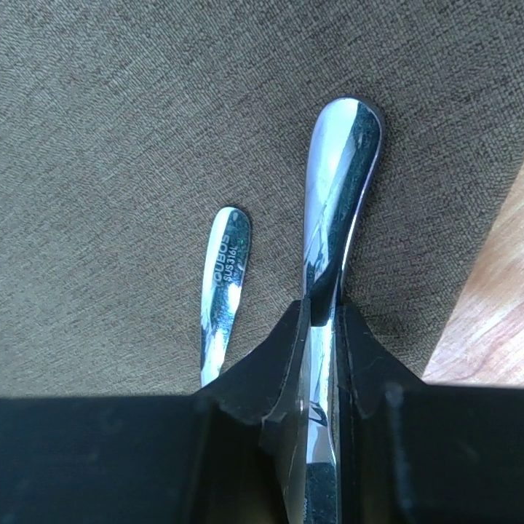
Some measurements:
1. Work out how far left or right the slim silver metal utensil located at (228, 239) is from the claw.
29 mm left
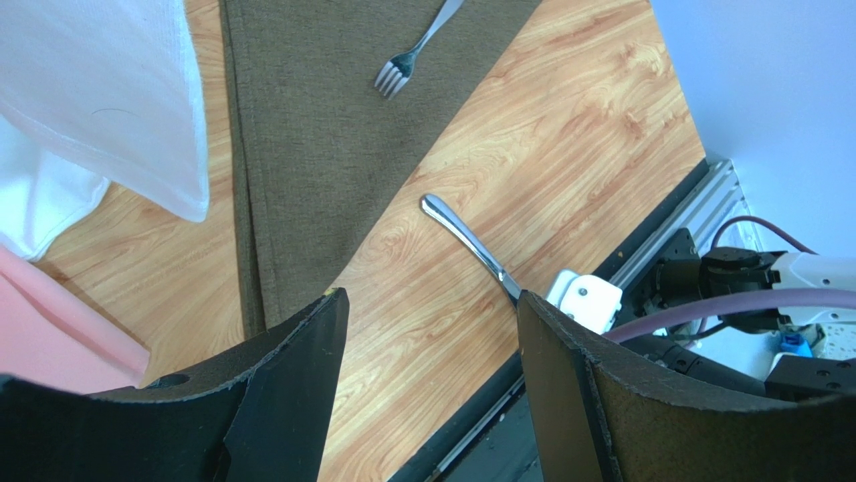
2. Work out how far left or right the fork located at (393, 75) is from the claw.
38 mm left
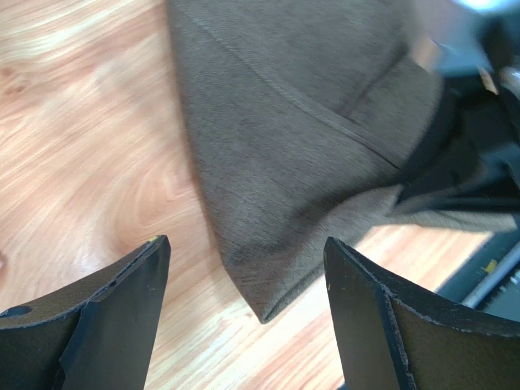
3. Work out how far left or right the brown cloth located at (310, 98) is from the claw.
42 mm right
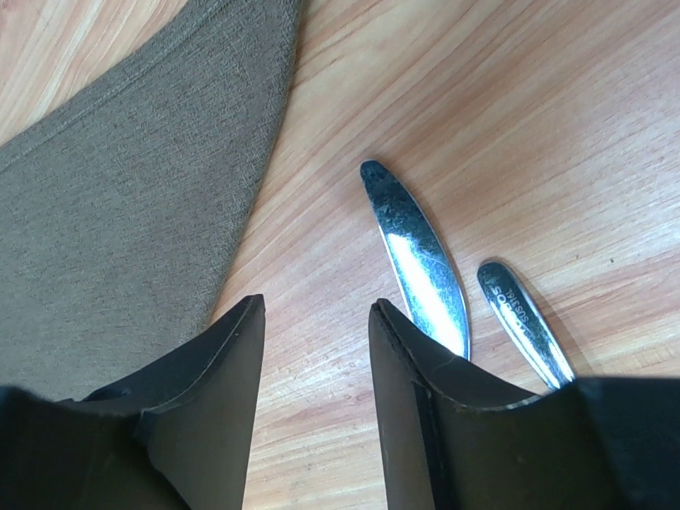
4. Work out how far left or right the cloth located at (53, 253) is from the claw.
159 mm left
